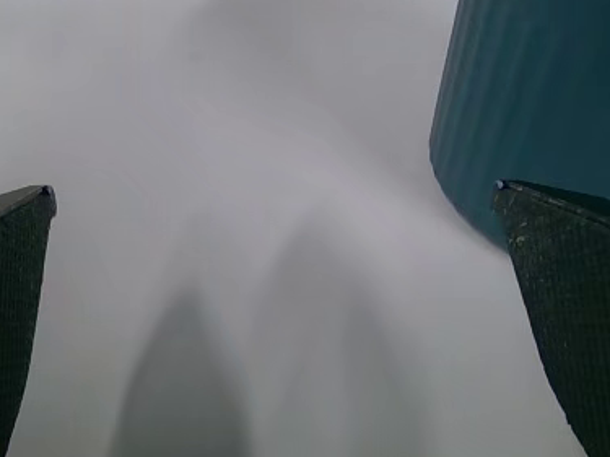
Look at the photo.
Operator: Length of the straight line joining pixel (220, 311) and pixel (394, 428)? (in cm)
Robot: 3.9
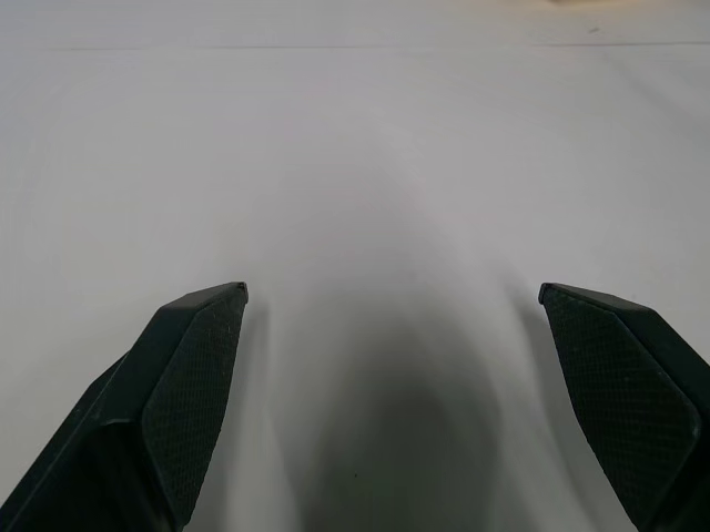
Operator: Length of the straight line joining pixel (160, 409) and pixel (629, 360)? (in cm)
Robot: 7.1
